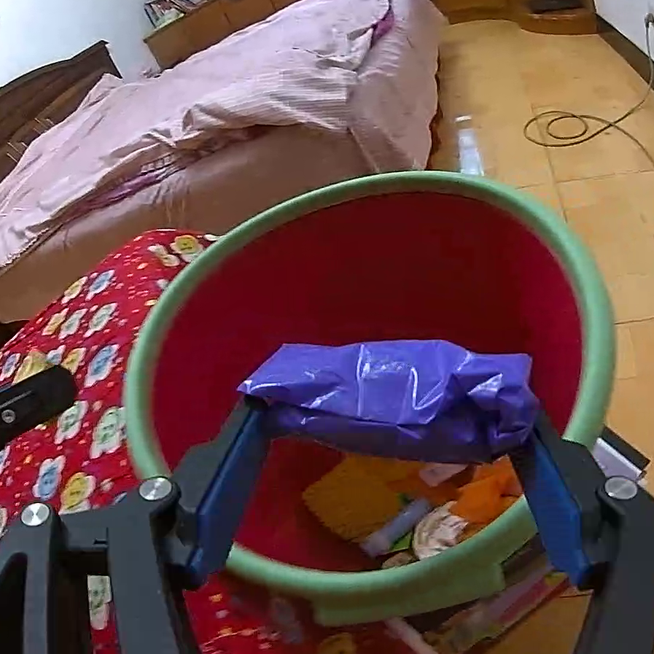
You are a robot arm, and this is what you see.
How wide do my fingers need to spread to hold the purple plastic bag at (418, 399) (centimetres)? No need to be exact. Answer: Looks like 3 cm.
Report the depth value at the purple plastic bag at (418, 399). Report lengths in centimetres. No need to be exact. Answer: It's 10 cm away.
